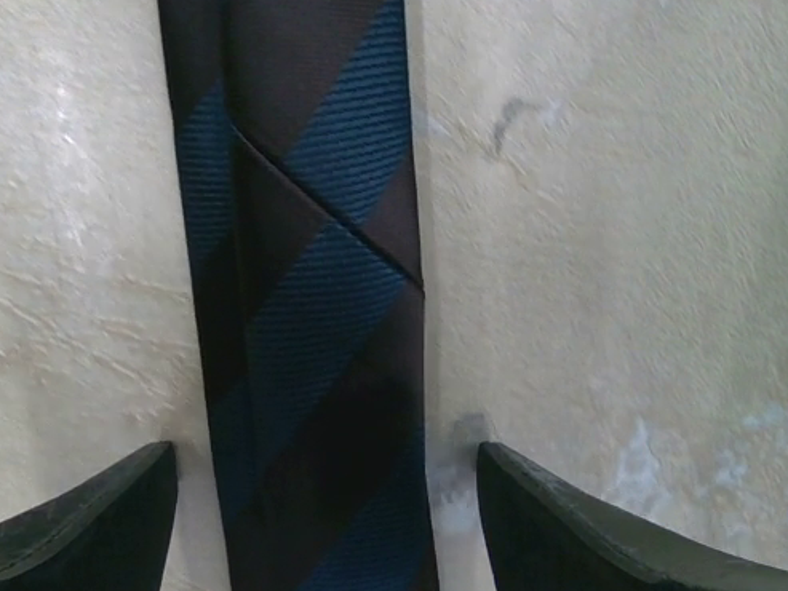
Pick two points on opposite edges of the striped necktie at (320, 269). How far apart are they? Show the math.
Physical size ≈ 4.4 cm
Endpoints: (194, 279), (419, 263)
Size in pixels = √((419 − 194)² + (279 − 263)²) = 226 px
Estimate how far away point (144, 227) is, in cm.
13.9
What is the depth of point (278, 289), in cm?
13.2
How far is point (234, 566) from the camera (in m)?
0.157
